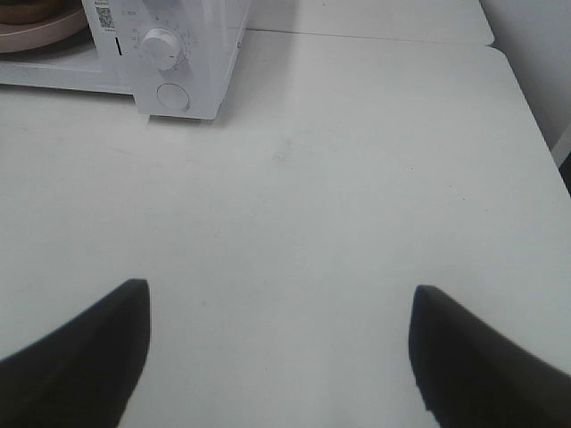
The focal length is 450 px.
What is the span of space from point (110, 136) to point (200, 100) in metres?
0.115

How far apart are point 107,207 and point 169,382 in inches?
7.62

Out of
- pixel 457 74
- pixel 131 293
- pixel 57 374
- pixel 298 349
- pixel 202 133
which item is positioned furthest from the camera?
pixel 457 74

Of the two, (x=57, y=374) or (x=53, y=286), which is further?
(x=53, y=286)

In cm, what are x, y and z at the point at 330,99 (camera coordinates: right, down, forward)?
(5.8, -12.8, 57.8)

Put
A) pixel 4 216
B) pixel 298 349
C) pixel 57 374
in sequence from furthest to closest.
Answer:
1. pixel 4 216
2. pixel 298 349
3. pixel 57 374

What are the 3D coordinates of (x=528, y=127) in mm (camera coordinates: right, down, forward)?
(297, -86, 550)

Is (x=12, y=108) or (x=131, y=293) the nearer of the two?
(x=131, y=293)

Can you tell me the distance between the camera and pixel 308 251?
41.7 centimetres

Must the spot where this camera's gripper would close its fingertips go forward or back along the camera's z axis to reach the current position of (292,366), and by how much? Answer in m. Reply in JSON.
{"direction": "forward", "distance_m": 0.224}

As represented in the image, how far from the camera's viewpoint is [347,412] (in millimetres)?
323

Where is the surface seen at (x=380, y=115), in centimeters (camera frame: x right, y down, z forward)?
(11.9, -10.3, 55.8)

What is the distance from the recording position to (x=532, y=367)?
0.269 feet

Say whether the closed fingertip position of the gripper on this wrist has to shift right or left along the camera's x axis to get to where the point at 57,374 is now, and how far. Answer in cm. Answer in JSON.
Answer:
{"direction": "left", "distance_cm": 3.7}

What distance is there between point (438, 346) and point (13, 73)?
55.4cm

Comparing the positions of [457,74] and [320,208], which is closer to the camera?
[320,208]

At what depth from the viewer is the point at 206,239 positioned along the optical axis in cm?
42.4

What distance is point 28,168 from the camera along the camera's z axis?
483mm

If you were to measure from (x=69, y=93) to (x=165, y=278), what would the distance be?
315 mm

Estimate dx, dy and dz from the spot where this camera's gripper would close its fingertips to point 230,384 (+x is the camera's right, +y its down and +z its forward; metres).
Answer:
(-0.041, 0.108, 0.215)

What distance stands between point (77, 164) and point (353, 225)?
30.5 cm

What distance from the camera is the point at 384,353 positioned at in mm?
353

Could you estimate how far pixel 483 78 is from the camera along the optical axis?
2.023ft

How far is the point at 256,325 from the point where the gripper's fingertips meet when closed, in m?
0.258

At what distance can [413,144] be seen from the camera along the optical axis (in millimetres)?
522

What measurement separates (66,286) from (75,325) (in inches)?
13.24

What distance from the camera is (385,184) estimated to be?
0.478 meters
